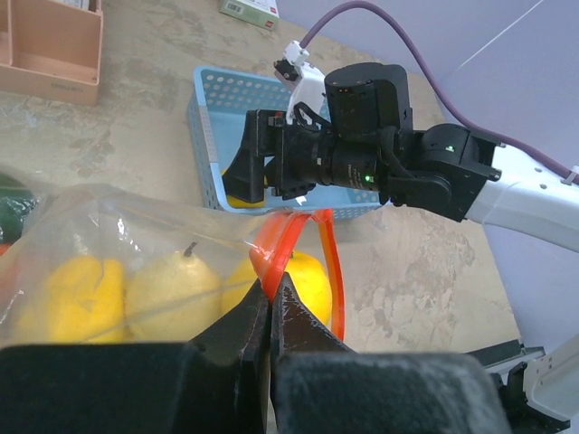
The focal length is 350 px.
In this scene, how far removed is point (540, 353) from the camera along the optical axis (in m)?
0.758

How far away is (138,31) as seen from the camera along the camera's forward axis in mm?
529

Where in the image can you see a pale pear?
[172, 289]

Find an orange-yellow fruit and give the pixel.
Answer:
(308, 280)

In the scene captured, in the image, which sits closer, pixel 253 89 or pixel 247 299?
pixel 247 299

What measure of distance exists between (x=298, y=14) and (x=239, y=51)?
0.652 ft

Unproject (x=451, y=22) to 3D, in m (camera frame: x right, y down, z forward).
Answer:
(0.372, -0.467, 0.820)

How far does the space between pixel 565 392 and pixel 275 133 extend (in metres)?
0.470

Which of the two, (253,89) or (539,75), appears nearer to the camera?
(253,89)

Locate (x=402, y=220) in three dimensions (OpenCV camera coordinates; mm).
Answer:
(210, 0, 686)

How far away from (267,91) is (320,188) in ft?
0.584

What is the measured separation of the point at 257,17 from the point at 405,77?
1.561 feet

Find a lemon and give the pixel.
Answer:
(77, 298)

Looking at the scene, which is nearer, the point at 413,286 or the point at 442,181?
the point at 442,181

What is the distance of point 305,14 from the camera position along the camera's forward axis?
73.4cm

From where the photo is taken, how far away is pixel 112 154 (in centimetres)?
43.8

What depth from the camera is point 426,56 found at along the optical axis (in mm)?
908

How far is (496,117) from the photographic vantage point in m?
0.868

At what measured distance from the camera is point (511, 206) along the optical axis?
0.959 feet

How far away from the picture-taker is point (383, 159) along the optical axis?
1.048 feet
